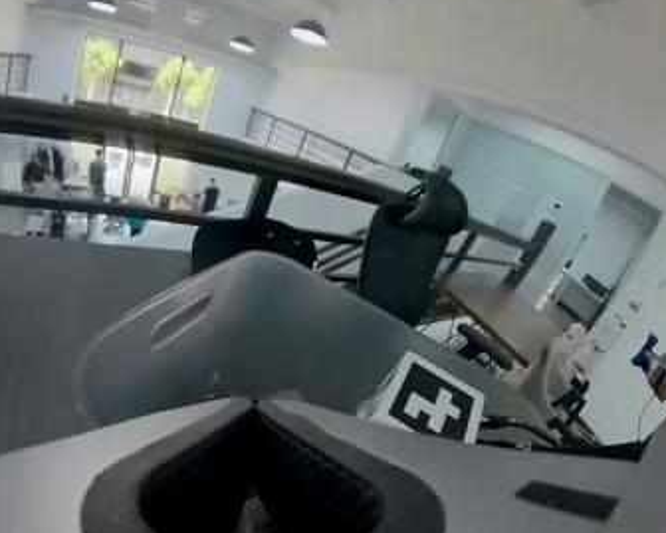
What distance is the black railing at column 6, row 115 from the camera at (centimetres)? 31.3 cm.
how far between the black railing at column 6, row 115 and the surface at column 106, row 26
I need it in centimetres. 655.2 cm.
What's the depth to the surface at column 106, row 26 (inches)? 142.9 in.
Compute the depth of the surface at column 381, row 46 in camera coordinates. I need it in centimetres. 422.8 cm.
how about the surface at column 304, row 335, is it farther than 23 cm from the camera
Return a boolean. True
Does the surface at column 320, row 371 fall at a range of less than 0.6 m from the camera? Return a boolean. True
